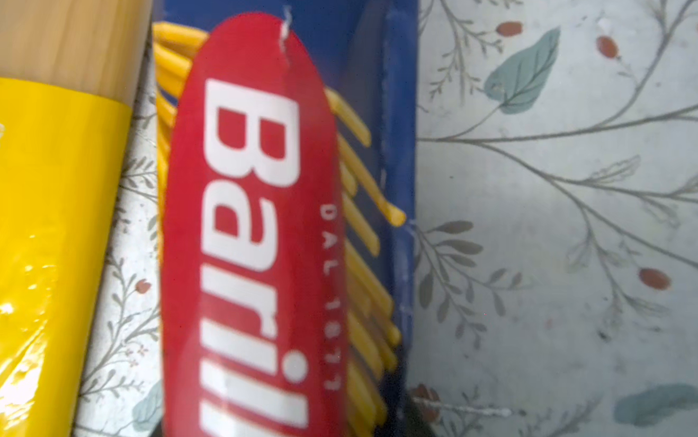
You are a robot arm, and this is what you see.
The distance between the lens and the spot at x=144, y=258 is 136 millimeters.
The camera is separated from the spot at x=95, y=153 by 121 millimeters.
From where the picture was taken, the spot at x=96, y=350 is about 135 millimeters away.
